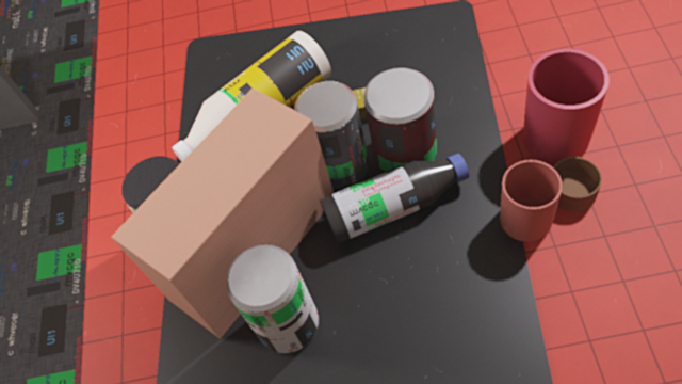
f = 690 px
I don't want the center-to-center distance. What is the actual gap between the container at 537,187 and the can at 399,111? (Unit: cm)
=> 9.6
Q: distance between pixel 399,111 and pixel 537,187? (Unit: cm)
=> 17.1
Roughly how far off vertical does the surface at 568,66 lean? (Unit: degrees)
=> 1
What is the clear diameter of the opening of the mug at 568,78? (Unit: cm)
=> 7.2
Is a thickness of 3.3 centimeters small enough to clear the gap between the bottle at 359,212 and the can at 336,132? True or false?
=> false
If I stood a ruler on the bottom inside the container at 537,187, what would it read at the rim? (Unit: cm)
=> 6.9
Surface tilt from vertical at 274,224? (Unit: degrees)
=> 0
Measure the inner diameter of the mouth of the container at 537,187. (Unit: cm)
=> 5.4
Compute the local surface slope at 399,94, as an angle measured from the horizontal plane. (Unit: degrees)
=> 0
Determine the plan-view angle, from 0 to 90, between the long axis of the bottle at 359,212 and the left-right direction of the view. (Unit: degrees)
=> 21
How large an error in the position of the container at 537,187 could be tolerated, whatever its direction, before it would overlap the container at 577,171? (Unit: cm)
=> 0.9
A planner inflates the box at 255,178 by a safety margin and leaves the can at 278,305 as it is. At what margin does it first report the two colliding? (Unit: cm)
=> 1.7
